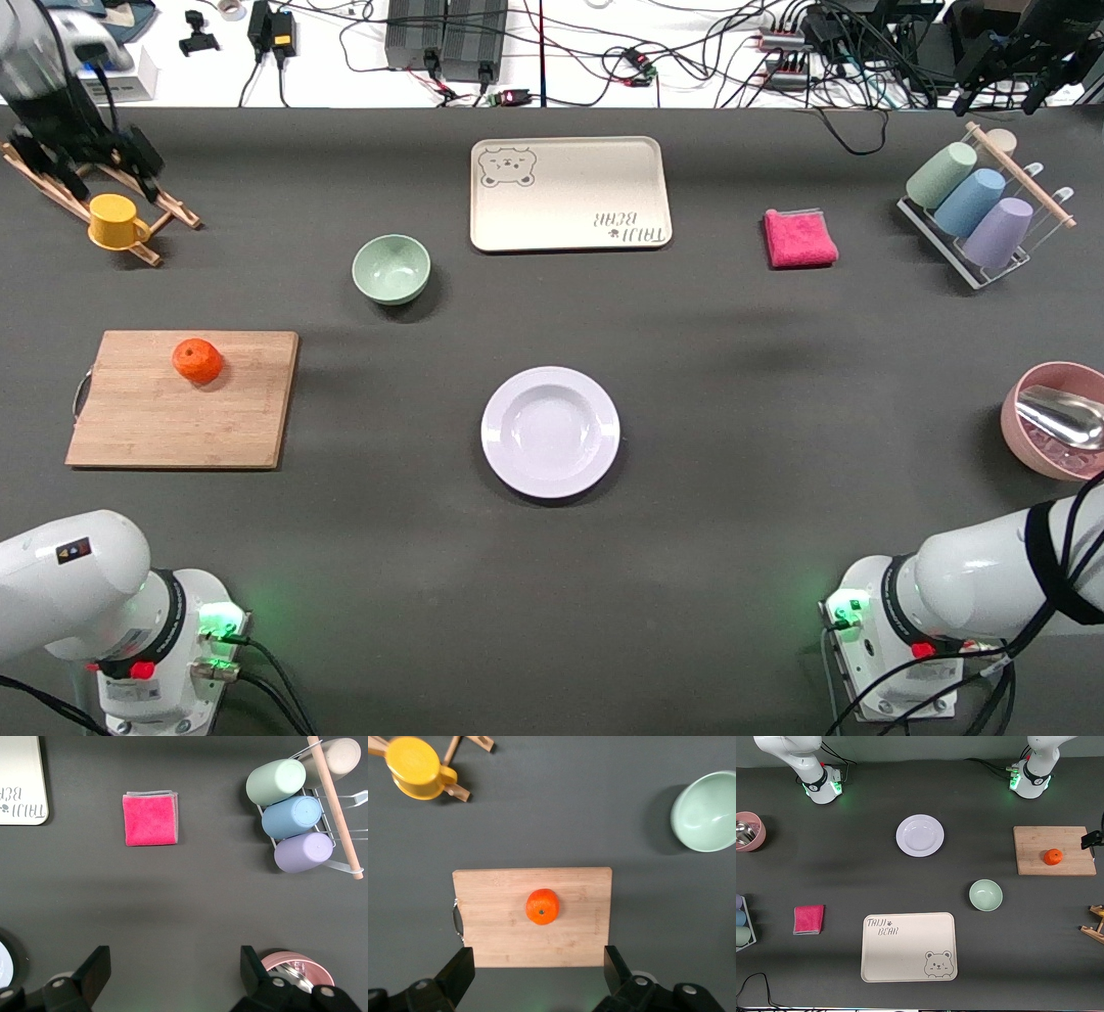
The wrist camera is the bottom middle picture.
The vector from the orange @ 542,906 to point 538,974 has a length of 22.8 cm.
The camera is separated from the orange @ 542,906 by 42.2 cm.
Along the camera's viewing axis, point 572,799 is 43.1 cm out.
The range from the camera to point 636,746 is 40.3 cm.
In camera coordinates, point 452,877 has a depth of 48.0 cm.
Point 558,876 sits 46.5 cm from the camera.
